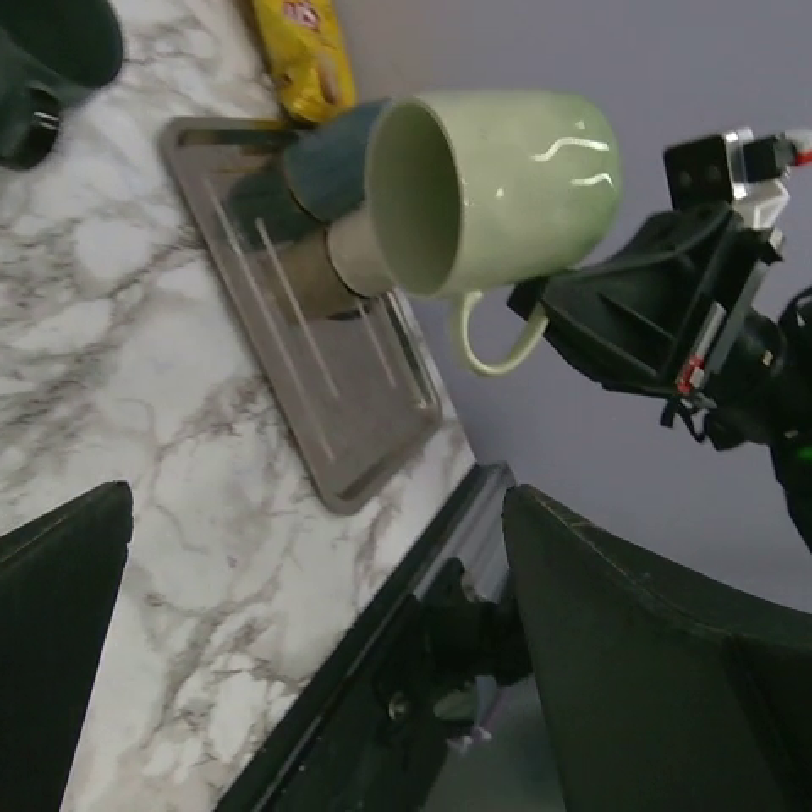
- which way do i move the gripper sideways to get away from the cream mug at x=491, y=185?
- Left
- If the gripper moves 30 cm forward, will its fingertips overshoot the cream mug?
- Yes
